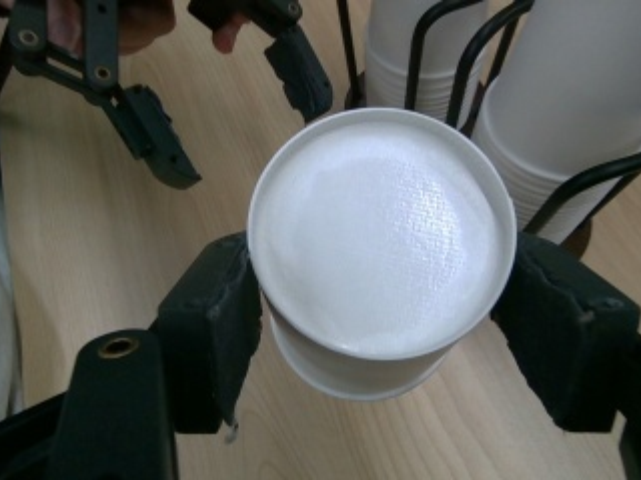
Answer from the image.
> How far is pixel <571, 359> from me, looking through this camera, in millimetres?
70 millimetres.
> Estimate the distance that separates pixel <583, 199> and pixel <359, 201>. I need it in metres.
0.16 metres.
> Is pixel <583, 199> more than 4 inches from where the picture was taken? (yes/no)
Yes.
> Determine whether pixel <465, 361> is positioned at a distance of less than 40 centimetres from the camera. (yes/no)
Yes.
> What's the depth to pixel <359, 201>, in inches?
4 inches.
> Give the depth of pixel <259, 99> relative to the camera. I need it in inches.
14 inches.
